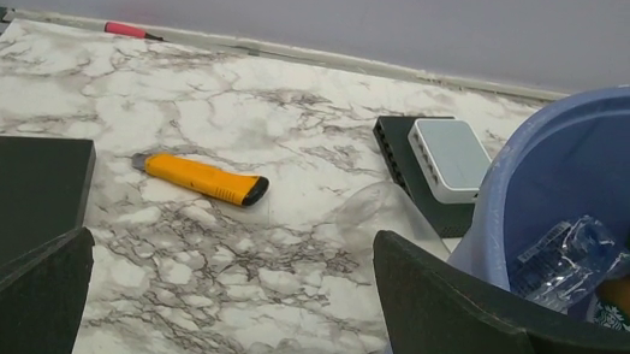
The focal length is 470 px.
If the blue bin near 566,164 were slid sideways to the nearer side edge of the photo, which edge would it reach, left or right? right
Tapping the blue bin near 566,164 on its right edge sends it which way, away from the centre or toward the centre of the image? toward the centre
